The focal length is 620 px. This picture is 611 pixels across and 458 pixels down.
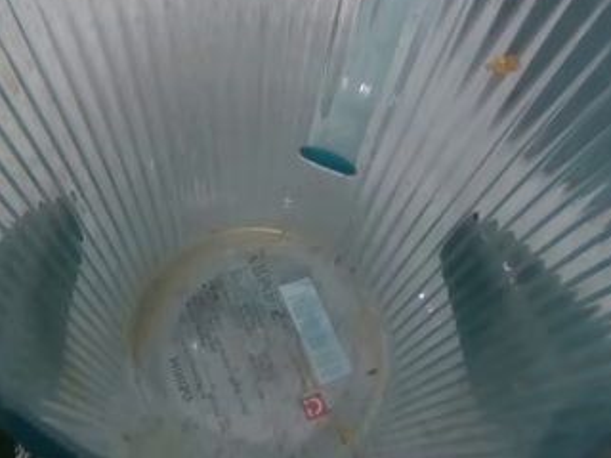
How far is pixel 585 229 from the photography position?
105 millimetres

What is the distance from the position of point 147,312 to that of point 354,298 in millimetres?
52

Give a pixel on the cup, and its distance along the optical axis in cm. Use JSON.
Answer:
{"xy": [268, 331], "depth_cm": 15.5}

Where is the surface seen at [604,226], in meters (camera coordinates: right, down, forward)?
(0.045, 0.000, 0.102)

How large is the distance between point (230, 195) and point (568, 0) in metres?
0.081

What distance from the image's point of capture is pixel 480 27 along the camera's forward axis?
0.118m

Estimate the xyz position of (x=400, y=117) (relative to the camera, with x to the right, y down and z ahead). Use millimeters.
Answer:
(19, -23, 136)

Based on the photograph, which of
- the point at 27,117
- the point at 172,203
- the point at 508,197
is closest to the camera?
the point at 27,117

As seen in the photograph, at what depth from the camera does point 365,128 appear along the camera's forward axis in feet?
0.464

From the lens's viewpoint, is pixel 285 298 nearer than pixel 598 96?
No

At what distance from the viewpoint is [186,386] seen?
146 mm

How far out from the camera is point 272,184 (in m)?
0.154

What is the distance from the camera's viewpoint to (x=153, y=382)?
14.3 centimetres

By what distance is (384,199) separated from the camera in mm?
148

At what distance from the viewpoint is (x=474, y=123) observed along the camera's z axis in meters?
0.126

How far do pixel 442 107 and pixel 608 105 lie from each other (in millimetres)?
32

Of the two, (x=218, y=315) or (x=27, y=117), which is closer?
(x=27, y=117)

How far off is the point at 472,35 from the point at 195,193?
0.225ft
